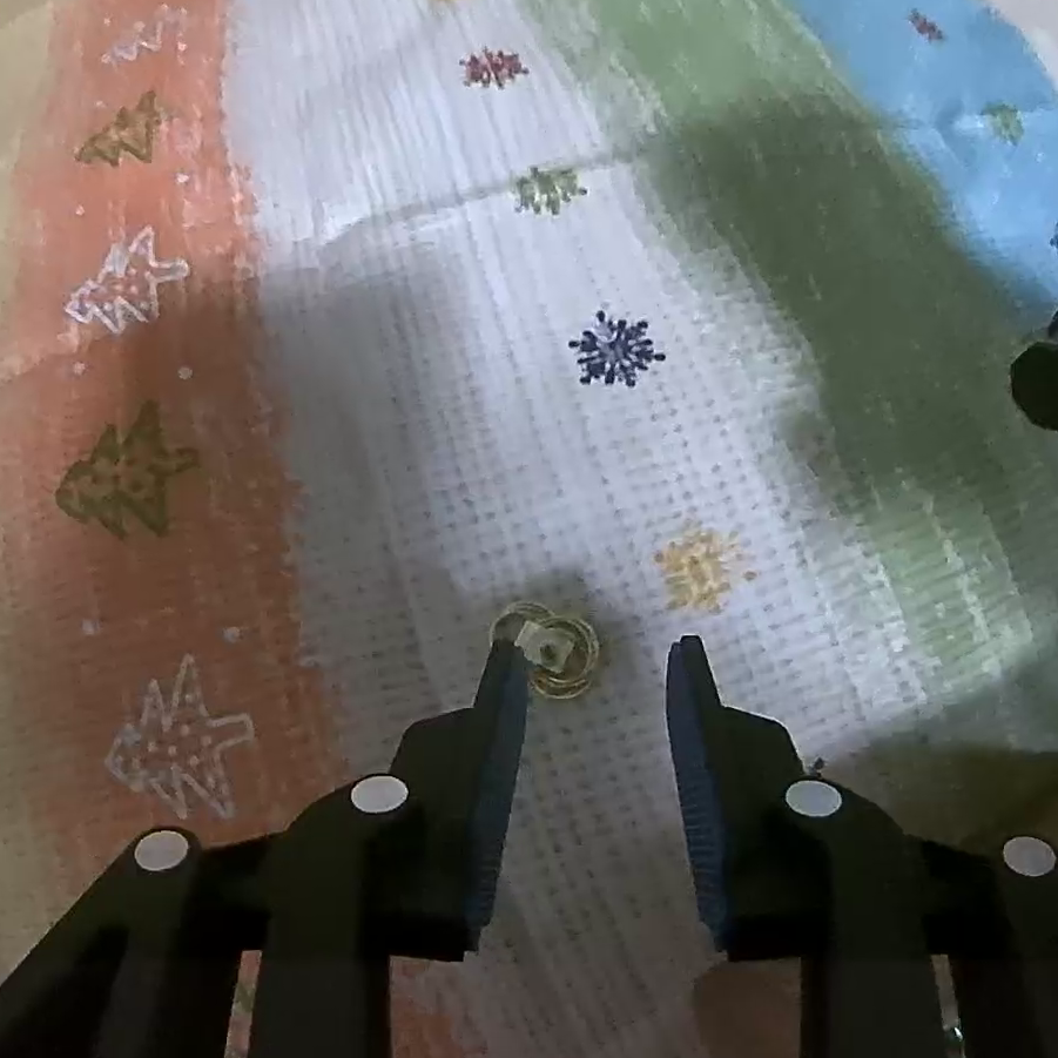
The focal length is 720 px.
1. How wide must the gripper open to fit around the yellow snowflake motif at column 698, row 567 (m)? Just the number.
0.02
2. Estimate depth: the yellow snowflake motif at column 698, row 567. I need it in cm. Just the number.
17
